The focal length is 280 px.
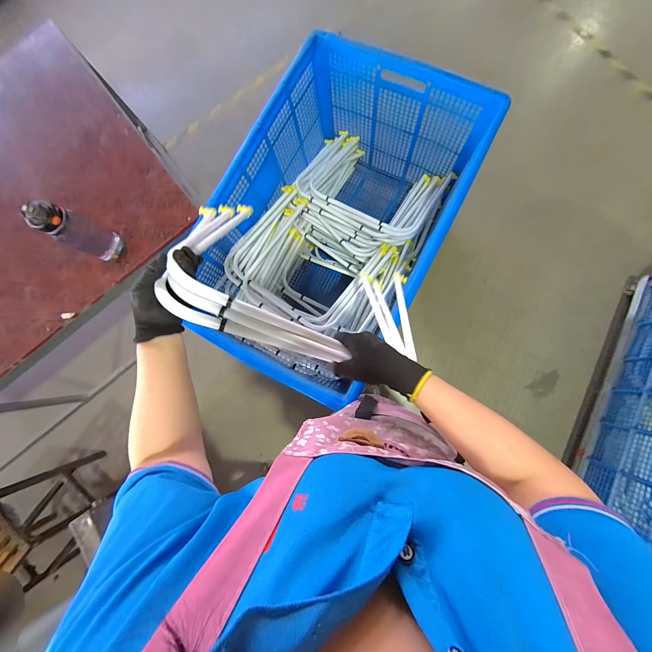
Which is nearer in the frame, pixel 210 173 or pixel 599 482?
pixel 599 482

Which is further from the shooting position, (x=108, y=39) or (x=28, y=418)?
(x=108, y=39)

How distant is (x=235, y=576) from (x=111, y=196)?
112.2 cm

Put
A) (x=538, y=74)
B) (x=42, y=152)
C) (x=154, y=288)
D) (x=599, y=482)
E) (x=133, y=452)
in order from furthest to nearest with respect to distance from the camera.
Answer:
(x=538, y=74) → (x=599, y=482) → (x=42, y=152) → (x=154, y=288) → (x=133, y=452)

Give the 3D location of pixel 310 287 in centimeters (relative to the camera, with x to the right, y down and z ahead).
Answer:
(-7.9, -19.7, 142.3)

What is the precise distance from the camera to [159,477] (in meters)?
0.279

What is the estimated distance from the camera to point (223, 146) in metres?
1.670

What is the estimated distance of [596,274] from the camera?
1.506 metres

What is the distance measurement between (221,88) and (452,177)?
2.028 metres

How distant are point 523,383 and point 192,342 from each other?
1.691 meters

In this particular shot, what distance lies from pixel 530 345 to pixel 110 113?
6.579 feet

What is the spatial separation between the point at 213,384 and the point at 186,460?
123.3 centimetres

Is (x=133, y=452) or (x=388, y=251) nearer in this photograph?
(x=133, y=452)

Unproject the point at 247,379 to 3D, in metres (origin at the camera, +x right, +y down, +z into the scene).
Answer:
(-0.447, 0.303, 1.569)

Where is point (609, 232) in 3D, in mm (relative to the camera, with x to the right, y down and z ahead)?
(1543, -508, 1506)

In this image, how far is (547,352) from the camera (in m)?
1.404

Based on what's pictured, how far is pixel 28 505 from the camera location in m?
1.352

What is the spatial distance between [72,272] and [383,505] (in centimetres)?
112.8

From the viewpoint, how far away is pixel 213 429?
1.485m

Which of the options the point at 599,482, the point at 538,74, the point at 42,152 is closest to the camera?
the point at 42,152

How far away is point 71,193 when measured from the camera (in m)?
0.899

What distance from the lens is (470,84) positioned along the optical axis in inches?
32.33

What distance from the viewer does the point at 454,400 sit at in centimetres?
33.8
